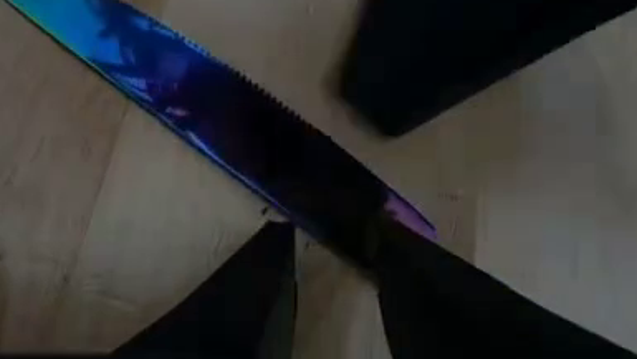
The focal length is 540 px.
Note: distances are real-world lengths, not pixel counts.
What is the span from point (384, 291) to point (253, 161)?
0.03 meters

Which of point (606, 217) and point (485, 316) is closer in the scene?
point (485, 316)

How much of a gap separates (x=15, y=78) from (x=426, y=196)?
0.273 feet

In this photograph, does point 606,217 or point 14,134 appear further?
point 606,217

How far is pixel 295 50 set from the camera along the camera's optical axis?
0.368 ft

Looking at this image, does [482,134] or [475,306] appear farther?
[482,134]

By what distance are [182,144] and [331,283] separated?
3.9cm

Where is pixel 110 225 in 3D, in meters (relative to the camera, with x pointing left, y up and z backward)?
(0.036, -0.008, -0.090)

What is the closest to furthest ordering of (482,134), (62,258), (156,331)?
(156,331)
(62,258)
(482,134)

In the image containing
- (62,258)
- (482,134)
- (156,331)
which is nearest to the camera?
(156,331)

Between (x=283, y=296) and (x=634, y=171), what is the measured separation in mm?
109

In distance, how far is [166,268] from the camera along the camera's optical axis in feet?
0.30

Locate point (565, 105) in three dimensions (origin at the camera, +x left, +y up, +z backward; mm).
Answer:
(-62, 19, -139)

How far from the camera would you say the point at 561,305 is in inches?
4.99

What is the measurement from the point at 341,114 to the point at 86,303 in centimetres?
6.1

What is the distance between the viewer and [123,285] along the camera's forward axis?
0.09 metres

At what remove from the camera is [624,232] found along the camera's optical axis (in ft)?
0.45

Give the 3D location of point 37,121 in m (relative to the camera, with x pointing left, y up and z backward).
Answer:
(0.048, 0.010, -0.088)

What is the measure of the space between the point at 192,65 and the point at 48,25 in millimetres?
26

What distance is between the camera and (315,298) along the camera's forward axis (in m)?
0.10

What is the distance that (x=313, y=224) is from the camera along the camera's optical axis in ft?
0.33

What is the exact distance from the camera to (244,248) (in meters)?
0.09

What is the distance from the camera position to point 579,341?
0.06 m
